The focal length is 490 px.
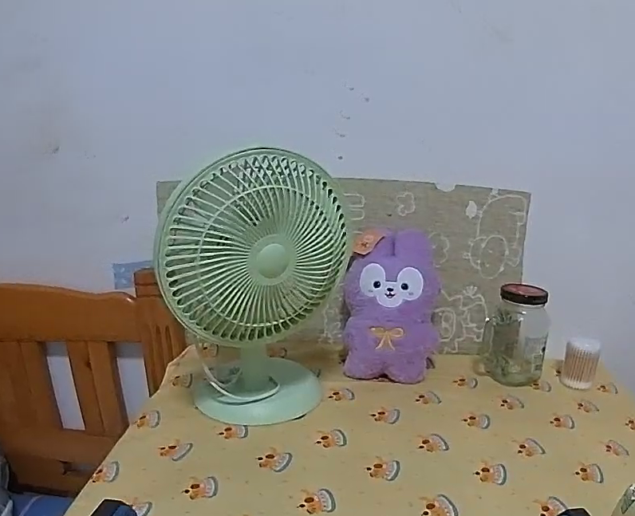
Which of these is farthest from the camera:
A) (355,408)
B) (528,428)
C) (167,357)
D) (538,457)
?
(167,357)

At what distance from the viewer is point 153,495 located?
0.423 meters

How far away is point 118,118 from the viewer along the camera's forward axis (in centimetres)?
75.0

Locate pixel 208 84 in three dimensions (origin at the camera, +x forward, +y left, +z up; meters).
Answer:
(0.732, 0.170, 0.278)

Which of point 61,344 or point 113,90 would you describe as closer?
point 113,90

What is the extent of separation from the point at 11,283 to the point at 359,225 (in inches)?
25.35

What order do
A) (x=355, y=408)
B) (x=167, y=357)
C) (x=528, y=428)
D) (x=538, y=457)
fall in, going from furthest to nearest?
(x=167, y=357), (x=355, y=408), (x=528, y=428), (x=538, y=457)

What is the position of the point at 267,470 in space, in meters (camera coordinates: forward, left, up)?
(0.472, 0.053, -0.217)

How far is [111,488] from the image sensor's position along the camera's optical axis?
0.429 metres

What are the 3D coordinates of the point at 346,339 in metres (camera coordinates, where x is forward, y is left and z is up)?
(0.706, -0.042, -0.118)

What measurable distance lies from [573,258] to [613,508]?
455mm

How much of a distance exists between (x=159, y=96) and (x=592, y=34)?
701 millimetres

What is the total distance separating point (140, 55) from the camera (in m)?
0.728

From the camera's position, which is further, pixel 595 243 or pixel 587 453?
pixel 595 243

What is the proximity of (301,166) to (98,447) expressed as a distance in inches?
27.24

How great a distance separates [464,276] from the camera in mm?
762

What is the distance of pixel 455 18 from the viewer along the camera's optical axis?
684mm

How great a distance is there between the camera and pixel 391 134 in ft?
2.396

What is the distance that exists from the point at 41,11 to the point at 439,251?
2.716 ft

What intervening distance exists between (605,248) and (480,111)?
0.309 meters

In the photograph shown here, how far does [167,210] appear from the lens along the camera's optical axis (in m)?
0.456

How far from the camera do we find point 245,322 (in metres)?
0.506

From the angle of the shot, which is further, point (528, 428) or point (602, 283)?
point (602, 283)
